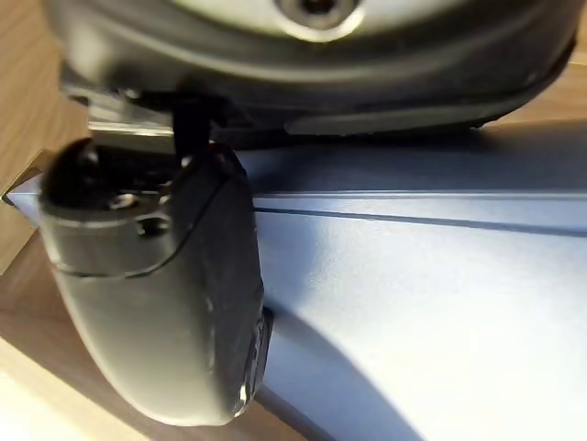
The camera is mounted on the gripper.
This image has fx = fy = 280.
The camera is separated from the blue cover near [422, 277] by 7.3 cm.
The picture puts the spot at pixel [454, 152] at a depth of 6.8 cm.
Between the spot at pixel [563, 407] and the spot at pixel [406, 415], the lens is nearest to the spot at pixel [563, 407].
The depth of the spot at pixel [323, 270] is 8.6 cm.
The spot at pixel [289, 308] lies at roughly 10.3 cm from the camera.
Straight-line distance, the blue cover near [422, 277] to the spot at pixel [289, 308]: 5.0 cm.
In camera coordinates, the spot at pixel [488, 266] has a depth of 6.5 cm.
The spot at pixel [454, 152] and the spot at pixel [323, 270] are 4.8 cm apart.
